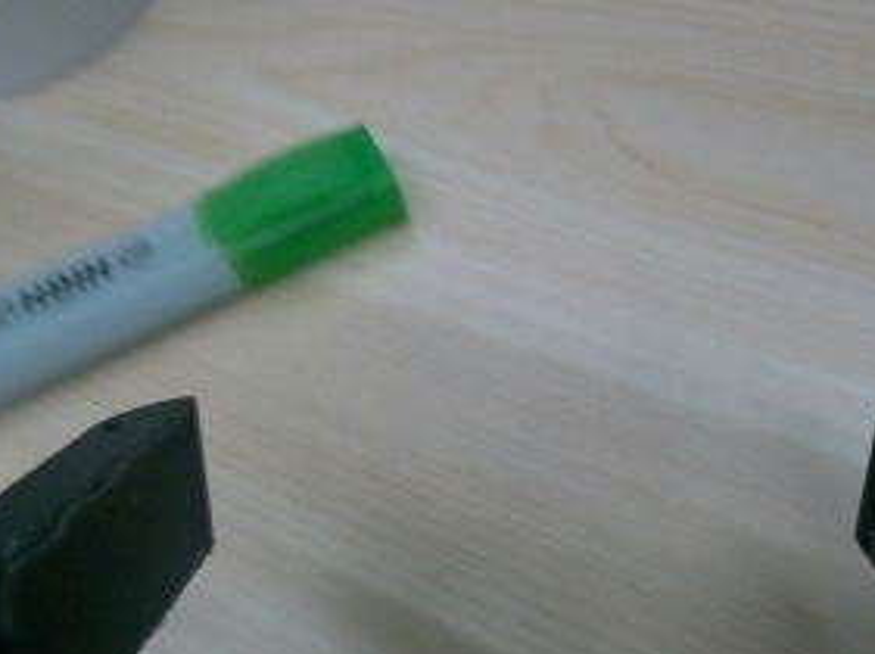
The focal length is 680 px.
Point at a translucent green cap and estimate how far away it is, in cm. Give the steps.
Pixel: (316, 197)
Edge pixels: (215, 245), (387, 166)
Apparent span = √((387 - 215)² + (245 - 166)²) = 189 px
Real span ≈ 4.0 cm
Distance = focal length · real span / apparent span = 680 · 4.0 / 189 = 14.4 cm
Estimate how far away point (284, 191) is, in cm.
14.3
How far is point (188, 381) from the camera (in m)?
0.144
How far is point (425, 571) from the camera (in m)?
0.119
